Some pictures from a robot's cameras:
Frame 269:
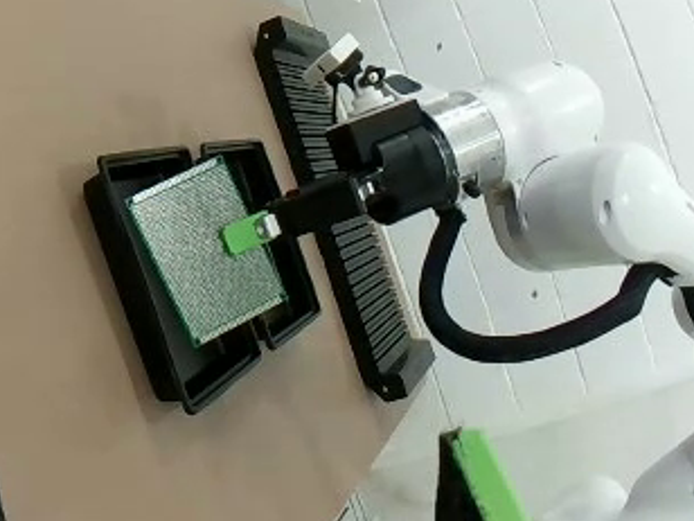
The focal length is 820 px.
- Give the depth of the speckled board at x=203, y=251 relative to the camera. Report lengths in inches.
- 23.5 inches.
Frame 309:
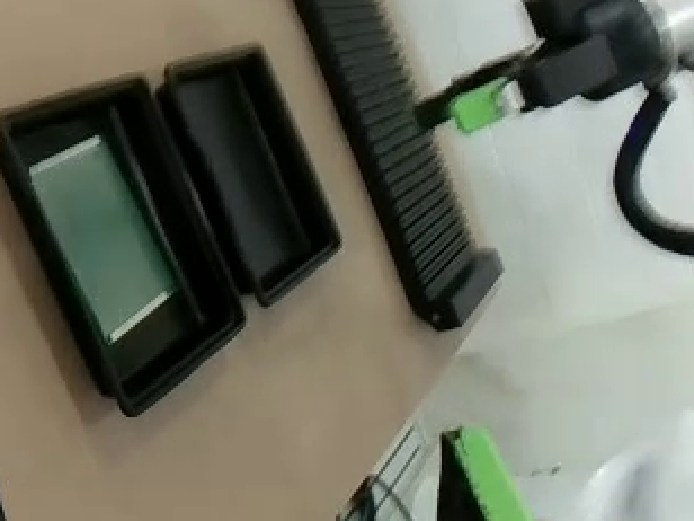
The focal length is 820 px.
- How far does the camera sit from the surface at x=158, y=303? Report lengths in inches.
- 20.6 inches.
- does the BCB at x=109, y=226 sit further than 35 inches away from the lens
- No.
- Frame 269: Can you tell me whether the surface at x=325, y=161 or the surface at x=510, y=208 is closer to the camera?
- The surface at x=510, y=208.
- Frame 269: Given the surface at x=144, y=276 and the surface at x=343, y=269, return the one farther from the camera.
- The surface at x=343, y=269.
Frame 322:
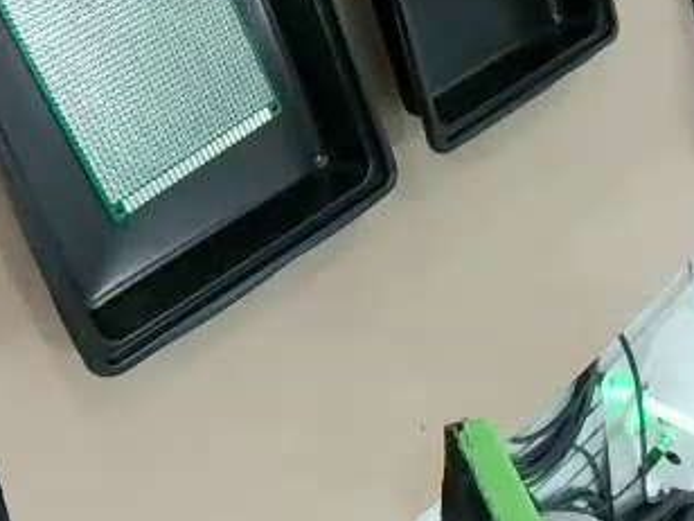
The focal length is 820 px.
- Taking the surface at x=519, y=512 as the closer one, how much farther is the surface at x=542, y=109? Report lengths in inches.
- 11.5 inches.
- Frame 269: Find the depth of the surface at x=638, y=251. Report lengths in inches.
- 22.6 inches.
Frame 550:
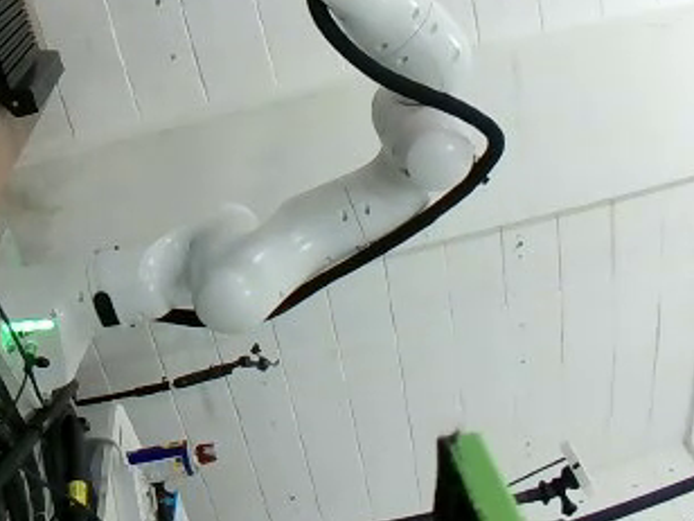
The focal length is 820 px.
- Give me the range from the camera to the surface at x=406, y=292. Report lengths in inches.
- 99.7 inches.
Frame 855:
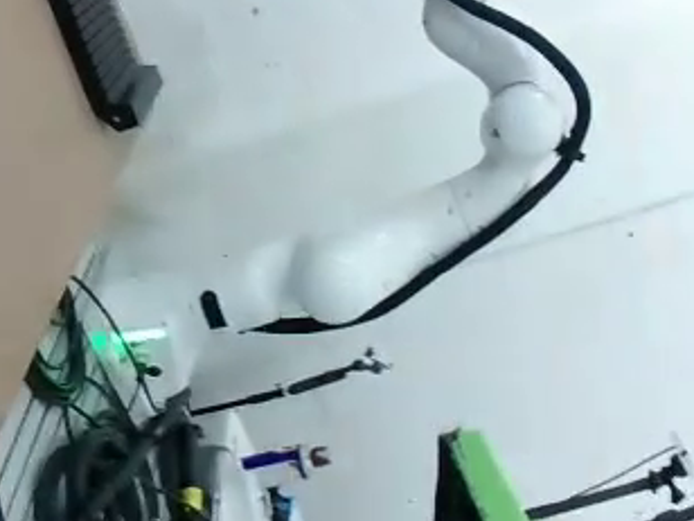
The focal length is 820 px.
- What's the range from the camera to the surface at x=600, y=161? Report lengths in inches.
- 89.8 inches.
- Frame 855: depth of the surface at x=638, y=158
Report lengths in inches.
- 89.8 inches.
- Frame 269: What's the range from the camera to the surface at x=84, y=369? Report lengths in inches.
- 19.5 inches.
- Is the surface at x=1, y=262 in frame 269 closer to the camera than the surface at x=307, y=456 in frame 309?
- Yes.
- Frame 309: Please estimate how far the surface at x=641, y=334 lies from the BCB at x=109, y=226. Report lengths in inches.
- 69.7 inches.
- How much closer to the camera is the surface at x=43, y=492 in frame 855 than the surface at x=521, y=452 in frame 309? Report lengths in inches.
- 57.0 inches.
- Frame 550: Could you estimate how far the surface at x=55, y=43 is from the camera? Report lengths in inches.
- 78.5 inches.
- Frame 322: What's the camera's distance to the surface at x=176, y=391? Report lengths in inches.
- 12.1 inches.
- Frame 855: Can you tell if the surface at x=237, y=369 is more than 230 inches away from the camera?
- No.
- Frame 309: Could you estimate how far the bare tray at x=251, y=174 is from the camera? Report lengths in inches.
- 25.5 inches.
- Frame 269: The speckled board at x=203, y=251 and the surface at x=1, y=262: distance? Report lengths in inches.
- 7.0 inches.
